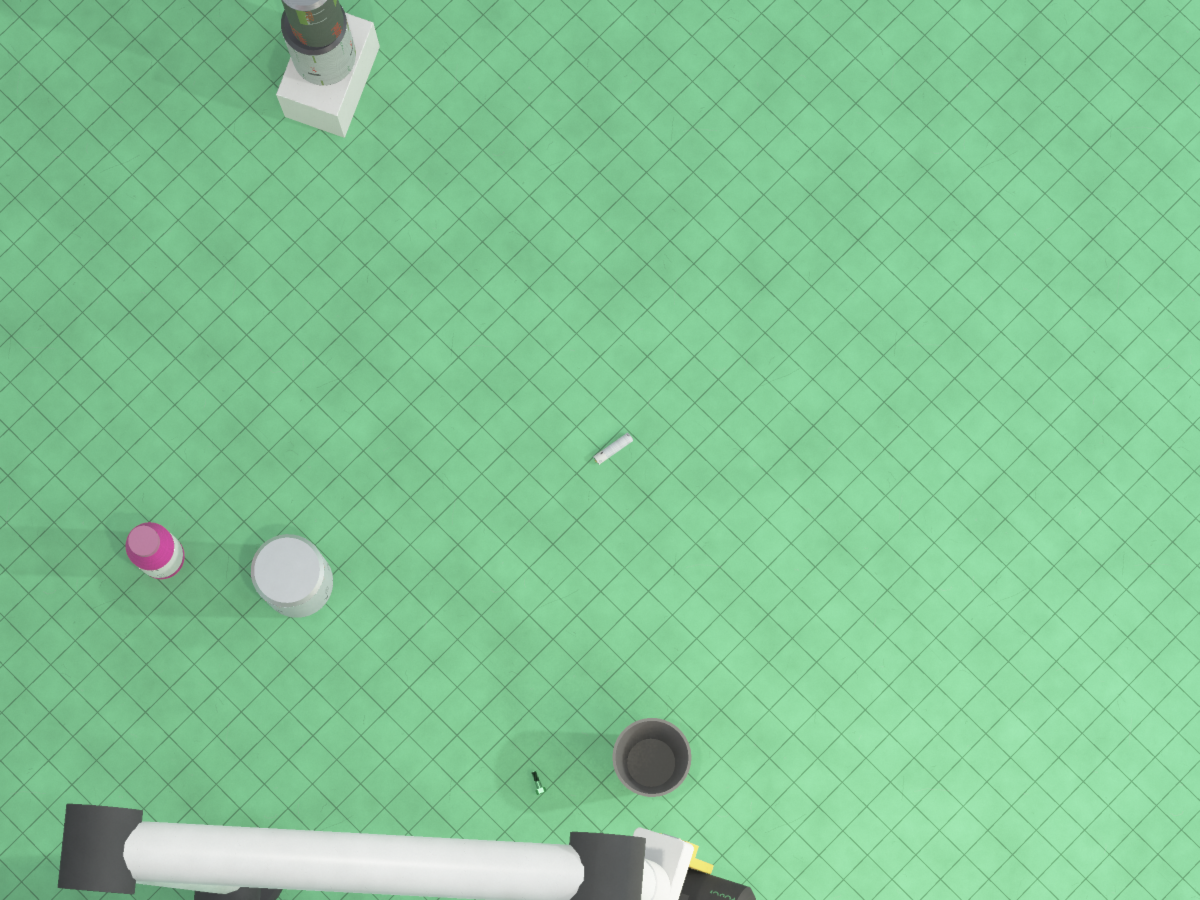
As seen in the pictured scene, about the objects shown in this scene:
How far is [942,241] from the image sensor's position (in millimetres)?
3421

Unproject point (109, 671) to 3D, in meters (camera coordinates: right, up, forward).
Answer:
(-0.507, -0.229, 3.358)

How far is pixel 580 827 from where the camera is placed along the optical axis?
10.924ft

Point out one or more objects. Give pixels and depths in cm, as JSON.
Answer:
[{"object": "bottle", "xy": [155, 550], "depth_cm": 324.9}, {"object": "battery", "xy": [613, 448], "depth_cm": 337.9}]

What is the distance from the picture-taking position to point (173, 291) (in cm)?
341.9

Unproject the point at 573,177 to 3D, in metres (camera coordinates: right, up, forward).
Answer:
(-0.028, 0.288, 3.435)

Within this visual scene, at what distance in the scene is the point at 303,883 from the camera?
8.908ft

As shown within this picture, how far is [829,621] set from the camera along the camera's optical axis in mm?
3360

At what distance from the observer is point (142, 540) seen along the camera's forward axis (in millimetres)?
3246

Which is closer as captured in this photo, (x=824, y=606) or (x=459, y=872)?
(x=459, y=872)

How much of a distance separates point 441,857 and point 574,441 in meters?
0.762

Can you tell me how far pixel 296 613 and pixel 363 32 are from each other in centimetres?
60.5

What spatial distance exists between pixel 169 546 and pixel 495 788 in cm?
41.6

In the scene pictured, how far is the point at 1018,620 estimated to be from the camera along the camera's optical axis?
3359 mm

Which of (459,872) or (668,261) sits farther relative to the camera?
(668,261)

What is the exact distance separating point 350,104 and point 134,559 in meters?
0.533

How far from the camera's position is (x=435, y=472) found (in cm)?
338.7
